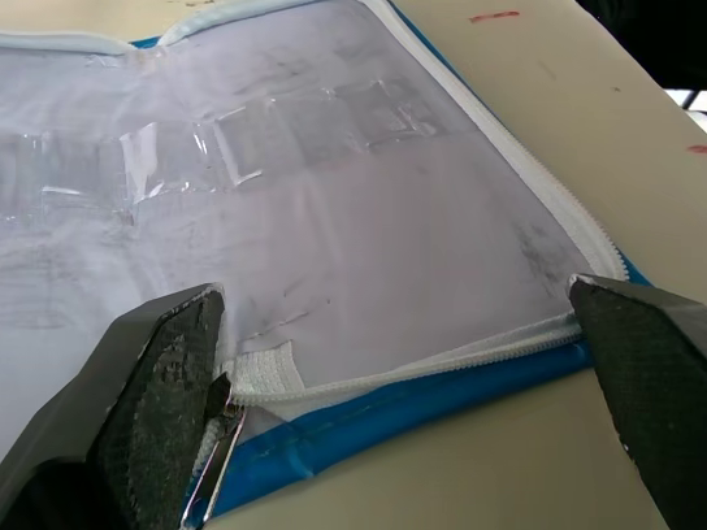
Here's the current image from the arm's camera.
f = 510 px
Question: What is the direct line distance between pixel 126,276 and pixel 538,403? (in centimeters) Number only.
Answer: 8

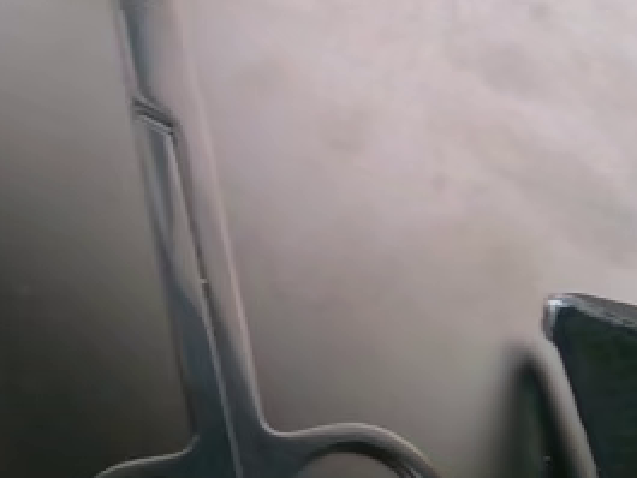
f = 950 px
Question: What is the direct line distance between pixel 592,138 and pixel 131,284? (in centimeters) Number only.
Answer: 7

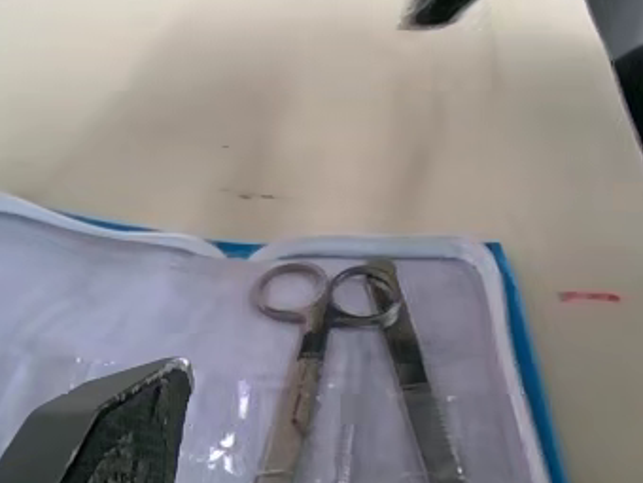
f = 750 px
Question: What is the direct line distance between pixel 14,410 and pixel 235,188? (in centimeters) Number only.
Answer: 12

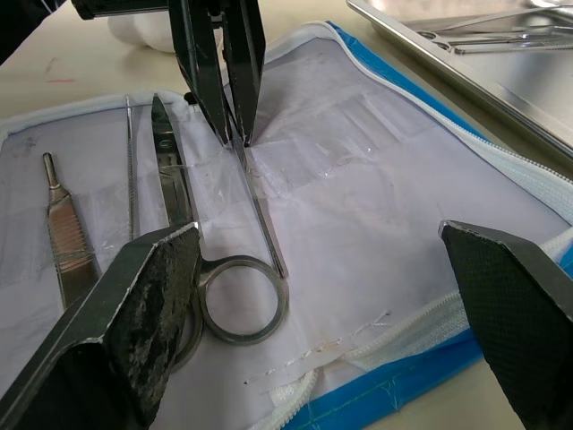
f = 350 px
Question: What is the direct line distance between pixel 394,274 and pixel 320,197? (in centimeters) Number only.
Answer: 4

